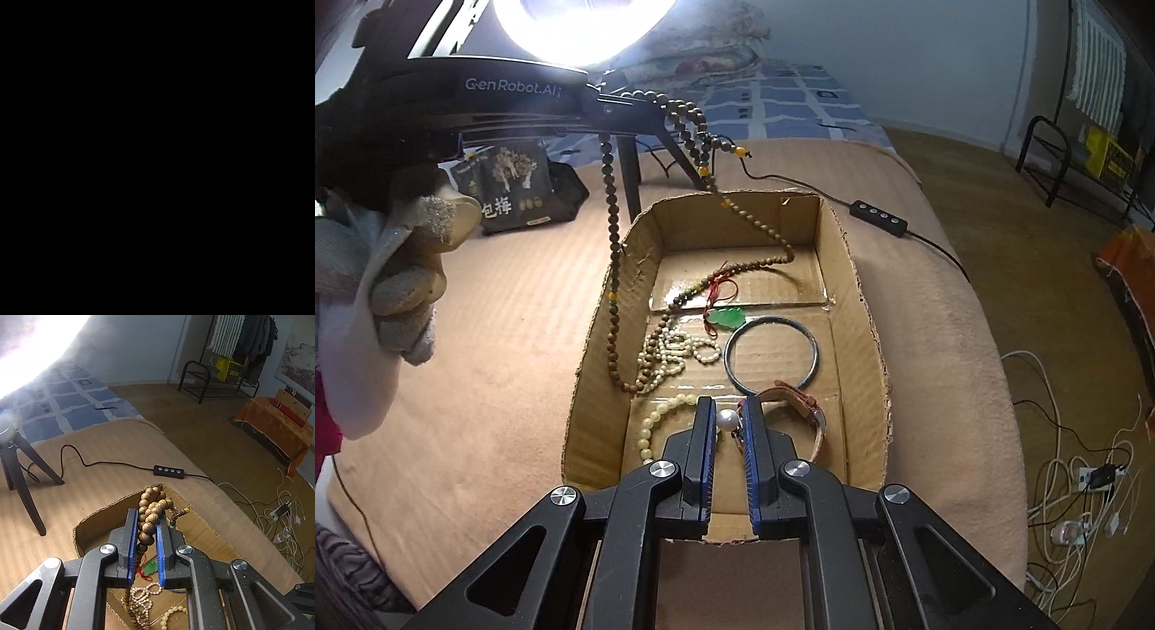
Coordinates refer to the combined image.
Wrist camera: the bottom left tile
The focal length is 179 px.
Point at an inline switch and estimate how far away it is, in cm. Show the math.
Location: (165, 470)
Edges: (153, 469), (185, 474)
Span in the image = sqrt((185 - 153)**2 + (474 - 469)**2) = 32 px
Actual span ~ 7.2 cm
Depth = focal length * actual span / span in the image = 179 * 7.2 / 32 = 40.3 cm
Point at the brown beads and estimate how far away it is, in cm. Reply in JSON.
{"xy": [149, 519], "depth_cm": 10.7}
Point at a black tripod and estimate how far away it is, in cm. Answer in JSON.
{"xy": [20, 477], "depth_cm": 20.8}
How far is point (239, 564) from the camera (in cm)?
6.4
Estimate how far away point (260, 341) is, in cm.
129.0
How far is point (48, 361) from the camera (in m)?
0.14
